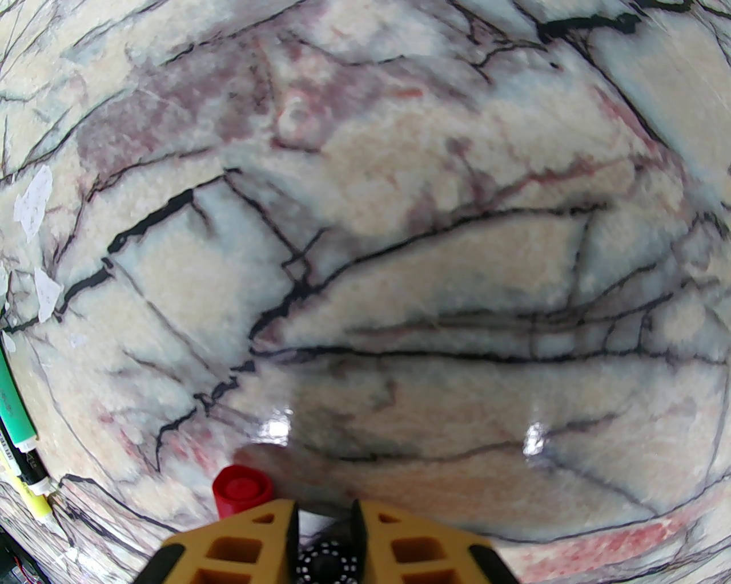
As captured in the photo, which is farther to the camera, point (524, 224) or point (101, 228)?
point (101, 228)

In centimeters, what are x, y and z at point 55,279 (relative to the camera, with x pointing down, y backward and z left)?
(-0.6, -11.0, 9.8)

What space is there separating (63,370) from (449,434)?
135 millimetres

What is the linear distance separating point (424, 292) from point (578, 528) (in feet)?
0.282

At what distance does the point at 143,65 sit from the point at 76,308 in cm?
8.1

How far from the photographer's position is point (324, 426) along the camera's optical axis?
0.090 metres

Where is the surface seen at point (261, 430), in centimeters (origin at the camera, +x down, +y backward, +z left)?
(3.5, -9.5, 1.8)

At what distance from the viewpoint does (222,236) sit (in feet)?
0.288

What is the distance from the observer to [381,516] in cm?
7.5

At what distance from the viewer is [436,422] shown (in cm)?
8.2

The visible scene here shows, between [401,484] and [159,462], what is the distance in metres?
0.079

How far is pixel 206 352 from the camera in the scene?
3.74 inches

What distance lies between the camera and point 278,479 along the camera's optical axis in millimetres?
97

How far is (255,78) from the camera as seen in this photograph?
0.078m

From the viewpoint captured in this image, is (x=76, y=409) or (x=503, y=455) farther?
(x=76, y=409)

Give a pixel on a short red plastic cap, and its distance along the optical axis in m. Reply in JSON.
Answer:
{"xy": [243, 489], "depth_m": 0.091}

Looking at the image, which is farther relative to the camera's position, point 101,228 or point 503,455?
point 101,228

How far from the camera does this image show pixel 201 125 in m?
0.084
